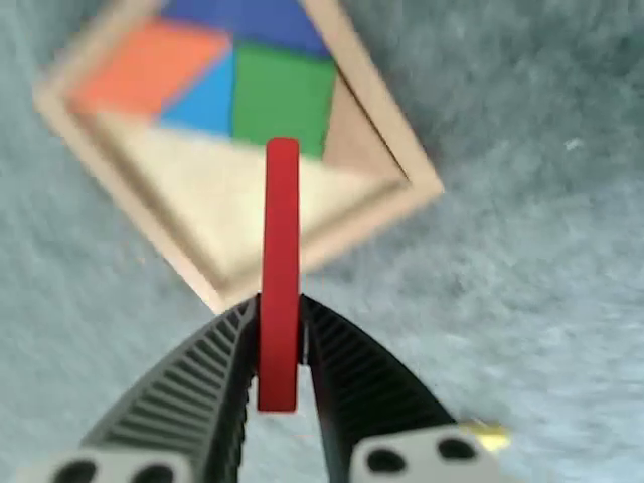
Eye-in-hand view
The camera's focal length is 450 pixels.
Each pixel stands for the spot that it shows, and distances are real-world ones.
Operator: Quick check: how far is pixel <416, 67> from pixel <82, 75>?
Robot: 12.8 cm.
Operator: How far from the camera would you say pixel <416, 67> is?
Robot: 16.3 cm.
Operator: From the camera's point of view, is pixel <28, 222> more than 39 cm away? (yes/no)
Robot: No.
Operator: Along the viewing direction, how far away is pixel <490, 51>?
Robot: 15.7 cm.
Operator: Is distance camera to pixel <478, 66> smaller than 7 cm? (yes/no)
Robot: No.
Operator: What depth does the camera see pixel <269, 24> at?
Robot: 15.8 cm.
